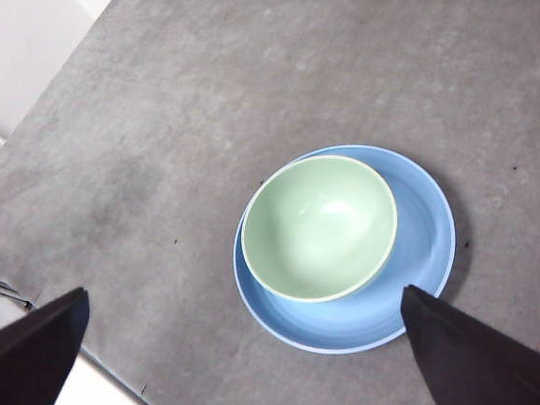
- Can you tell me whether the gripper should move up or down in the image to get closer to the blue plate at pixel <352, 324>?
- down
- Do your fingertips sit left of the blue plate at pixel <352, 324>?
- yes
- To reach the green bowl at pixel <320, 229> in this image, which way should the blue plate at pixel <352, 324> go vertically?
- up
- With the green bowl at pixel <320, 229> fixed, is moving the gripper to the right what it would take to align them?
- yes
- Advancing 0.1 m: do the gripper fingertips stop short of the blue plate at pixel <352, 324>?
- yes
